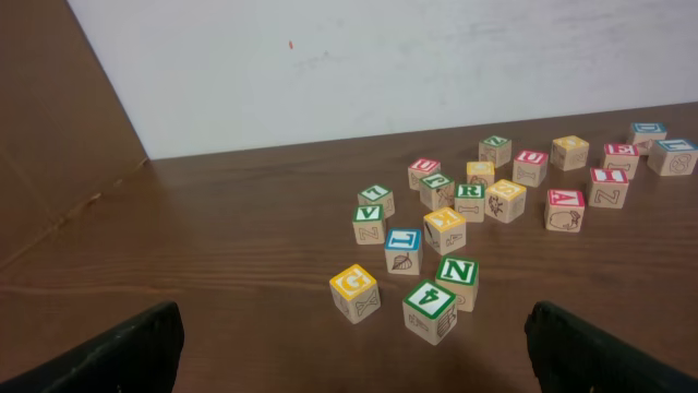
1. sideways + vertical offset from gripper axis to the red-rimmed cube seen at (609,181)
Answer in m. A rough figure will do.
Right by 0.25 metres and down by 0.07 metres
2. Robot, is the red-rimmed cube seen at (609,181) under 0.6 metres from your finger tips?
Yes
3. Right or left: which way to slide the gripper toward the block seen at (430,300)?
Right
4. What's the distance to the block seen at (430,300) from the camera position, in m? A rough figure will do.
0.26 metres
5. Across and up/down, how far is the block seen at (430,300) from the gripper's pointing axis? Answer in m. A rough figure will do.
Right by 0.06 metres and down by 0.11 metres
